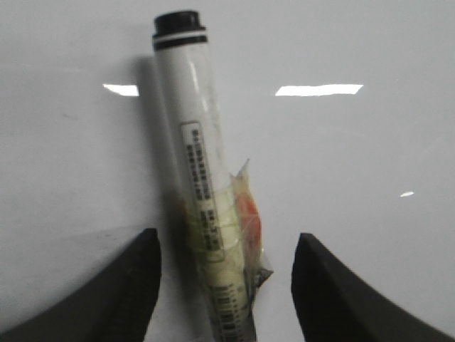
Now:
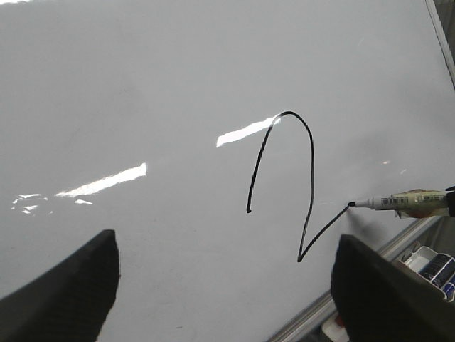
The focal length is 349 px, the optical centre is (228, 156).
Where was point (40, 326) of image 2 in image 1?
on the gripper
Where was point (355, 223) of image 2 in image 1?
out of view
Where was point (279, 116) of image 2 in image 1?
out of view
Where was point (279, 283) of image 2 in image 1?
out of view
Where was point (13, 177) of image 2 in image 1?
out of view
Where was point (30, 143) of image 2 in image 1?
out of view
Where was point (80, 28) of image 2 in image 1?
out of view
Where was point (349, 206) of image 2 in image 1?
out of view
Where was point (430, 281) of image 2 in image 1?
out of view
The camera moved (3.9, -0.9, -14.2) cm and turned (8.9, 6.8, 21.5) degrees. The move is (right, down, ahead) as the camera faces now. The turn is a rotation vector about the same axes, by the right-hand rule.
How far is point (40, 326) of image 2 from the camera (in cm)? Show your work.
In image 1: it moves with the camera, so can't triangulate
Depth ≈ 6.7 cm
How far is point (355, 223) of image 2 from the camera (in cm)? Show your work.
In image 1: out of view, so can't triangulate
Depth ≈ 38.5 cm
